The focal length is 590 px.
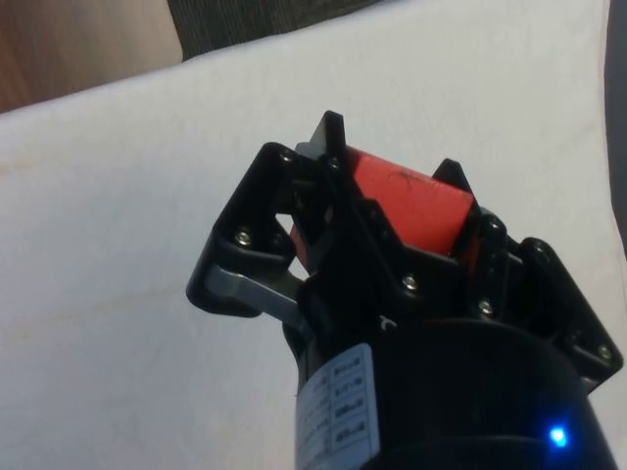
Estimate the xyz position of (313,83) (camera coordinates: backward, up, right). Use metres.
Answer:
(-0.483, 0.132, -0.002)

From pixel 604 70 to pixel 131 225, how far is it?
445 mm

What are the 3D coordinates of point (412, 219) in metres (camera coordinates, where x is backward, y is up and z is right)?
(-0.201, 0.009, 0.033)

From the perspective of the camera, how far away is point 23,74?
0.446 meters

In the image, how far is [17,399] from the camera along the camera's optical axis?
47.2 cm

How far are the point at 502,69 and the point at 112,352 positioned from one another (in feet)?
1.347

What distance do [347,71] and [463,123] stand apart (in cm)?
11.7

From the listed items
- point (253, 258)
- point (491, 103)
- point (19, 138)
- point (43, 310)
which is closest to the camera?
point (253, 258)

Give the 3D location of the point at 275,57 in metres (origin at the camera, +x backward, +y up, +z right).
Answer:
(-0.471, 0.149, -0.031)

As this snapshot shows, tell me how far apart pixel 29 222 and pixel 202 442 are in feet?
0.769

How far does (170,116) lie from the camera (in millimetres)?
458

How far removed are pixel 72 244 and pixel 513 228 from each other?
0.388 metres

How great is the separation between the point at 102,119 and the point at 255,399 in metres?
0.267

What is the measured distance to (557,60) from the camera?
21.28 inches

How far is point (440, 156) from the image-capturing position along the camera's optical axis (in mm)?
529

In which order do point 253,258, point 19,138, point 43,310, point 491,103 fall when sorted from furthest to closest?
point 491,103
point 43,310
point 19,138
point 253,258

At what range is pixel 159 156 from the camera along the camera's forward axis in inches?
18.18

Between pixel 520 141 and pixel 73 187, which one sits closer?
pixel 73 187

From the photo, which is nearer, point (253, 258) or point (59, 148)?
point (253, 258)

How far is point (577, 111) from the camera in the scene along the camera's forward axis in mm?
557

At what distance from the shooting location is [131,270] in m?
0.475

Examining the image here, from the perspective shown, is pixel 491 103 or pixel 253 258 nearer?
pixel 253 258

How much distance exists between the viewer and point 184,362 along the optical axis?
1.654ft
